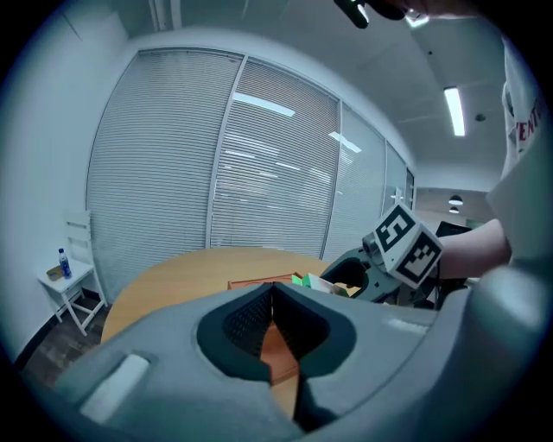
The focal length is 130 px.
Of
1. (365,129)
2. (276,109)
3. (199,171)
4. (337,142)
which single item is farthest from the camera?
(365,129)

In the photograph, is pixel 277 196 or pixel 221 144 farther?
pixel 277 196

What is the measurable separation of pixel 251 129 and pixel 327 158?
75.6 centimetres

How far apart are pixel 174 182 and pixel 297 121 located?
1116 millimetres

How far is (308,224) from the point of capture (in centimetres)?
119.6

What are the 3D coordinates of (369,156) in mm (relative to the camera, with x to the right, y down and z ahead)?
(1251, -839, 1421)

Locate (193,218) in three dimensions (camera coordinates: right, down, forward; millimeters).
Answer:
(-574, -3, 832)

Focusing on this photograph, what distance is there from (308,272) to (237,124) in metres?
1.096

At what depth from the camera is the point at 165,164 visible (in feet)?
2.282

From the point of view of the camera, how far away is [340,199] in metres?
1.298

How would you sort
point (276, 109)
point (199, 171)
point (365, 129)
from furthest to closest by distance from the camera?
1. point (365, 129)
2. point (276, 109)
3. point (199, 171)

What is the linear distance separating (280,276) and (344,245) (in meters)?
1.305

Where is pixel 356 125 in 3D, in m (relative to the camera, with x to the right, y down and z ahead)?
(1.017, -1.184, 1.274)

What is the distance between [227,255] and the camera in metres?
0.694

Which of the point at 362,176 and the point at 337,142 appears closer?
the point at 337,142

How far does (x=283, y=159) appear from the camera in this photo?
3.299 ft

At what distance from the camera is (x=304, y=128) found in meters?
1.029

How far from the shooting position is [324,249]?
1.301 m

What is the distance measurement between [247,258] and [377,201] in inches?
75.81

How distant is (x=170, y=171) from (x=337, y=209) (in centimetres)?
150.6

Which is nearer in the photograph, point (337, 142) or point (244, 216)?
point (244, 216)

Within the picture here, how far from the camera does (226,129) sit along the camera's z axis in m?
0.806

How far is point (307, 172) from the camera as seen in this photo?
110.3 cm
